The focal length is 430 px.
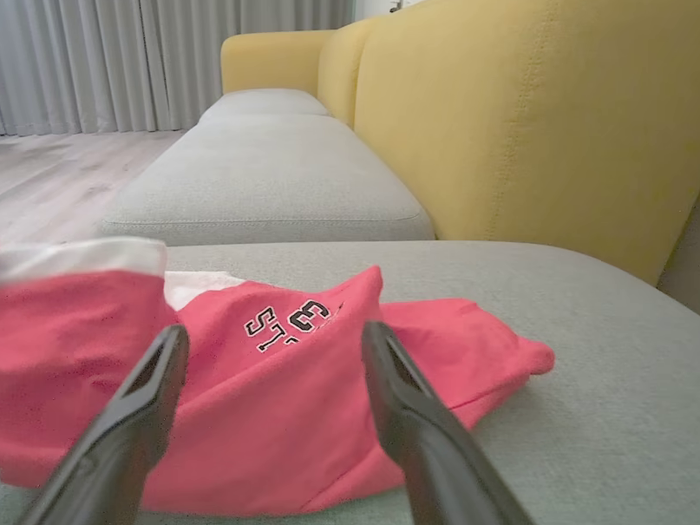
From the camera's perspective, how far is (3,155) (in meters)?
2.49

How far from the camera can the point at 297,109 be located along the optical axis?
1.78m

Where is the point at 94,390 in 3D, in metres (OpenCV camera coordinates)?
(-0.102, 0.051, 0.153)

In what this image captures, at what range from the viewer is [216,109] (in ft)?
6.35

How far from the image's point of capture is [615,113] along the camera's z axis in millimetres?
594

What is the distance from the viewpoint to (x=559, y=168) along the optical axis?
618 millimetres

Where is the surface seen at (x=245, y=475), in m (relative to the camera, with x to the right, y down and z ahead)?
(-0.044, 0.092, 0.173)

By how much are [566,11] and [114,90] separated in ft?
11.80

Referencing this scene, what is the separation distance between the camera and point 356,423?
19.6 cm

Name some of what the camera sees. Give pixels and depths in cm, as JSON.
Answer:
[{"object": "yellow backrest", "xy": [546, 112], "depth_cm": 59.1}]

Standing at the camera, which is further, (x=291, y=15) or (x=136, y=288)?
(x=291, y=15)

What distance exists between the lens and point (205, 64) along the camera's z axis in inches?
131.04

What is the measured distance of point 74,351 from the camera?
15.0cm

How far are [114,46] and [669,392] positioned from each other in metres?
3.89

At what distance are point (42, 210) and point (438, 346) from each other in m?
1.93

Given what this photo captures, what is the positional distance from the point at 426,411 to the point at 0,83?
4.33 metres

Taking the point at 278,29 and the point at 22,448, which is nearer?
the point at 22,448
